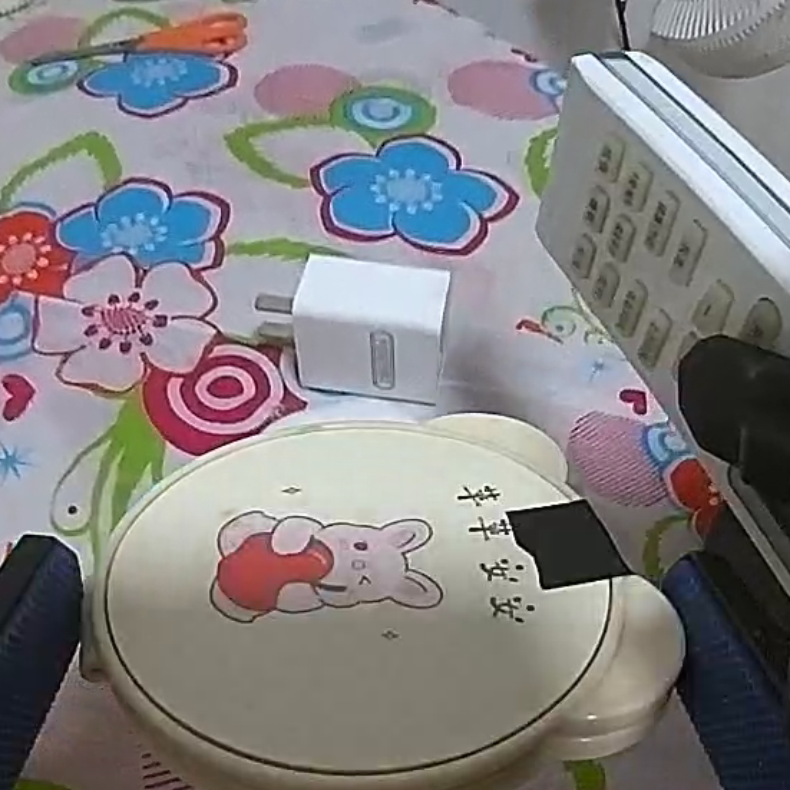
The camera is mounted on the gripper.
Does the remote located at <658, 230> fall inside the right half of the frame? yes
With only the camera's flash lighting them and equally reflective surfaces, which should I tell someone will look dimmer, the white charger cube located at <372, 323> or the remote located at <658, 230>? the white charger cube
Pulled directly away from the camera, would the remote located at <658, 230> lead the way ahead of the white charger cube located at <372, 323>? no
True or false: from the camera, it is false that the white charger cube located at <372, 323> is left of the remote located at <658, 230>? false
